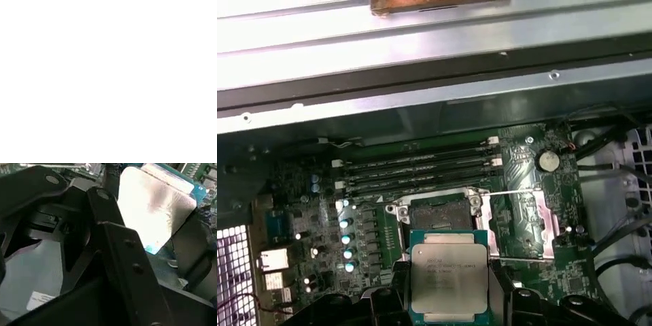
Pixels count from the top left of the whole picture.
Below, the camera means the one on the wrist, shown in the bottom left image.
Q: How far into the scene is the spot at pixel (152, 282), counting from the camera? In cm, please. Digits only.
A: 7.6
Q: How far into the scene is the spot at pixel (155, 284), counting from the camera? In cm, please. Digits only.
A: 7.6
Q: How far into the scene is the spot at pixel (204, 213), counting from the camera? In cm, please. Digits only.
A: 14.4
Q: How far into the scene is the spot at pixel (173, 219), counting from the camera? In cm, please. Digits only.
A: 15.0
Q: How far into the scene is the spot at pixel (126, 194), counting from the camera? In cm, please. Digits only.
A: 14.2
